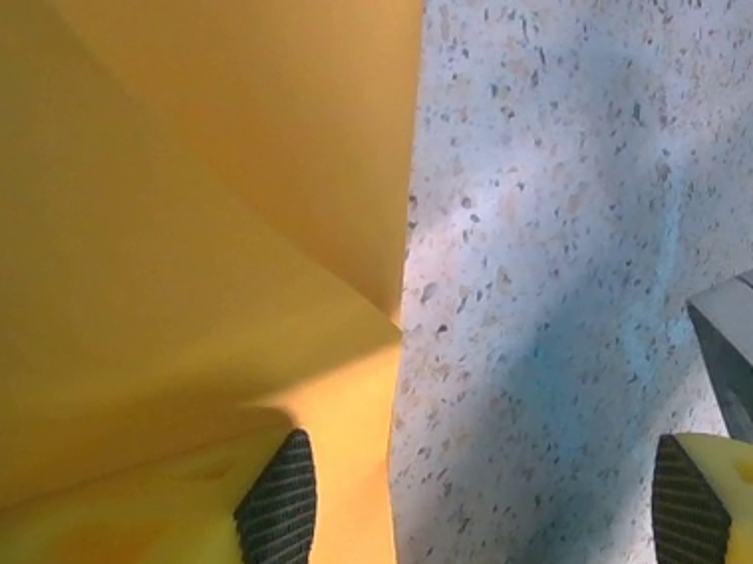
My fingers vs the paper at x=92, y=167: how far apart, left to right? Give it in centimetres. 3.5 centimetres to the left
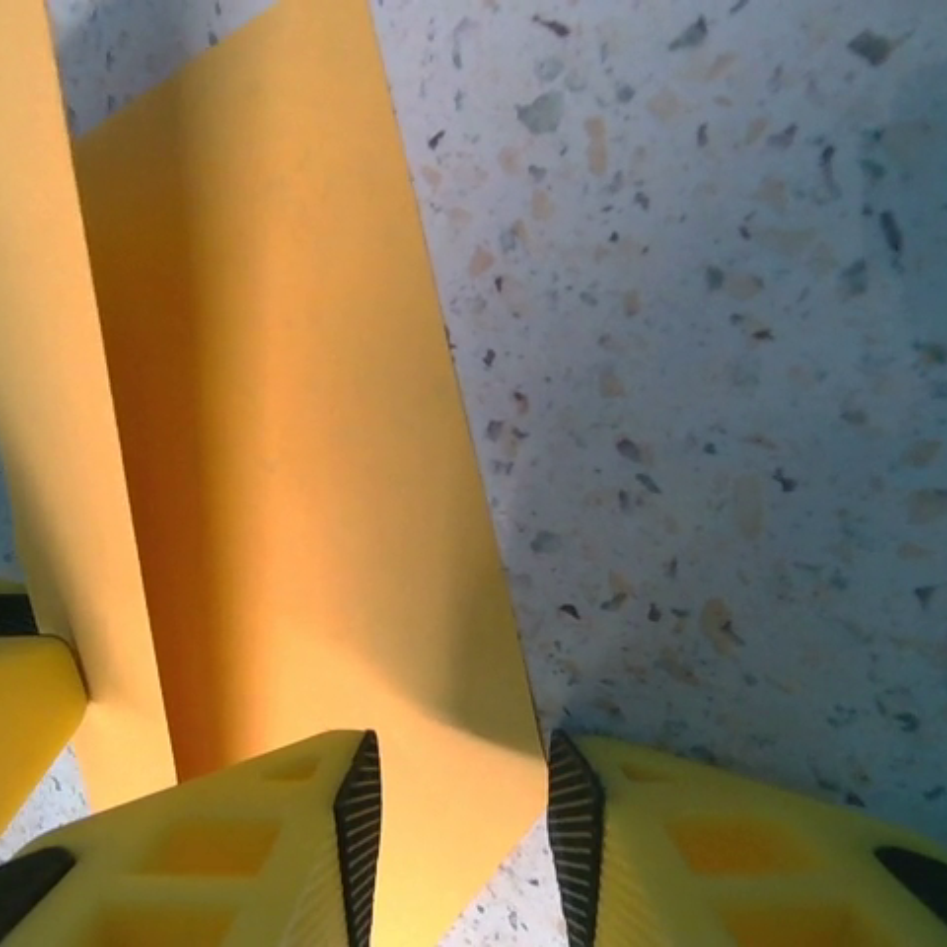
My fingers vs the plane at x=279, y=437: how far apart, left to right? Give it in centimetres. 2.5 centimetres to the left
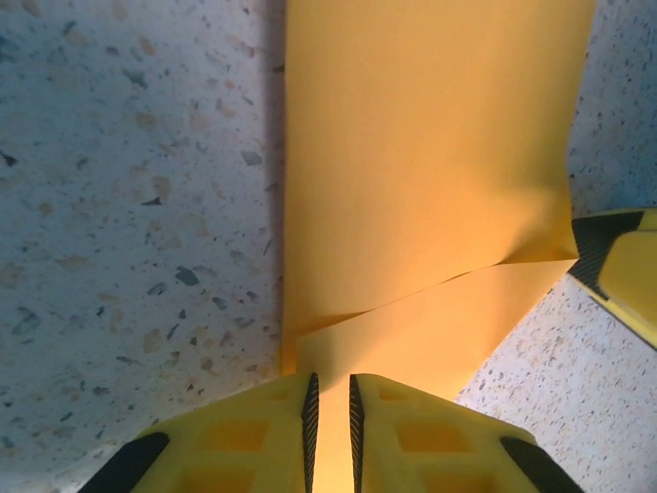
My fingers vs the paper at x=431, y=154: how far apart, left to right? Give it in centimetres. 2.3 centimetres to the right
